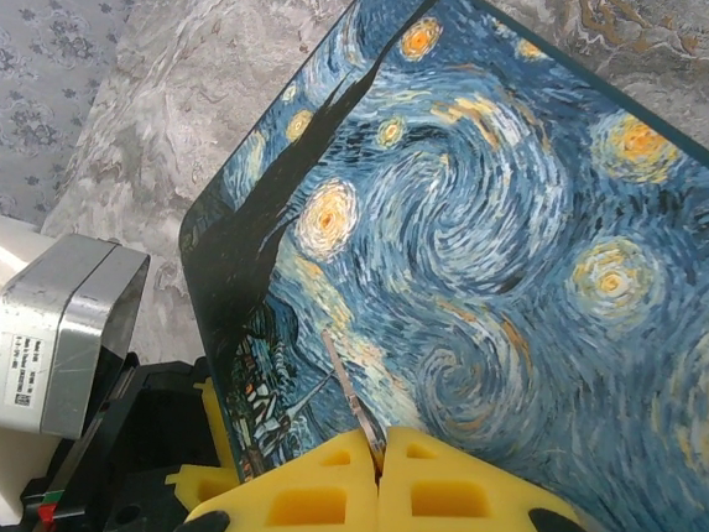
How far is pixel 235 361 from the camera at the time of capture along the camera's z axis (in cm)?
14.2

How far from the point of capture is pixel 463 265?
100 mm

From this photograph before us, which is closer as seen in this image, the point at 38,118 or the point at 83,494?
the point at 83,494

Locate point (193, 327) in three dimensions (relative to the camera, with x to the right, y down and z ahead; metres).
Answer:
(-0.099, 0.038, 0.301)

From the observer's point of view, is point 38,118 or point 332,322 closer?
point 332,322

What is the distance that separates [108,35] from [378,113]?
1.963ft

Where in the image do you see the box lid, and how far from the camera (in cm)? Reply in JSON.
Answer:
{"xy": [507, 261], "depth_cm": 9.3}

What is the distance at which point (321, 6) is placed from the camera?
12.24 inches

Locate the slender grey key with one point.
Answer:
(350,391)

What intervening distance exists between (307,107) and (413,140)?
0.049m

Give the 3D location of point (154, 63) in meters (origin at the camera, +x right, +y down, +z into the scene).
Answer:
(-0.194, -0.196, 0.475)

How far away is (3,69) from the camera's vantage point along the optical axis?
0.533 m

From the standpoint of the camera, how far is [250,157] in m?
0.169

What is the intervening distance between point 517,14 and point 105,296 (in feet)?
0.645

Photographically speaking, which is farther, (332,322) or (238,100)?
(238,100)

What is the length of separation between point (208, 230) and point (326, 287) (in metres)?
0.070

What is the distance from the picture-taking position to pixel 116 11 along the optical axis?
0.591 metres

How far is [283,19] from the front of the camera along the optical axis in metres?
0.337

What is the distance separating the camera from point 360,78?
5.51 inches
